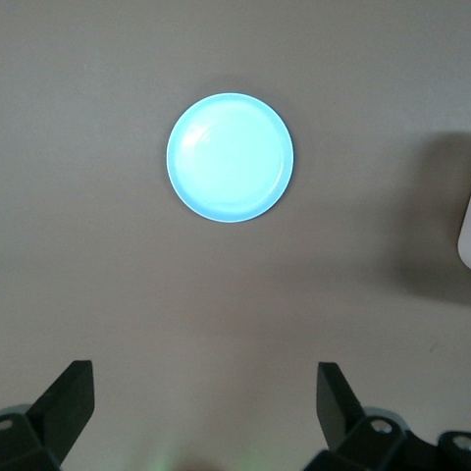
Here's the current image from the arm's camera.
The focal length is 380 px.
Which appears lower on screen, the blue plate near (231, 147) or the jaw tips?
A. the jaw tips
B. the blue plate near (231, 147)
A.

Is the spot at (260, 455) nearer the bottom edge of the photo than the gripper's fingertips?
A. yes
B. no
A.

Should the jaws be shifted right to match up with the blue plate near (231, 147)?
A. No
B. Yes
B.

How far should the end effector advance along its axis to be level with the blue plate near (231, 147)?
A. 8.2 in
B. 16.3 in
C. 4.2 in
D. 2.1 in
B.

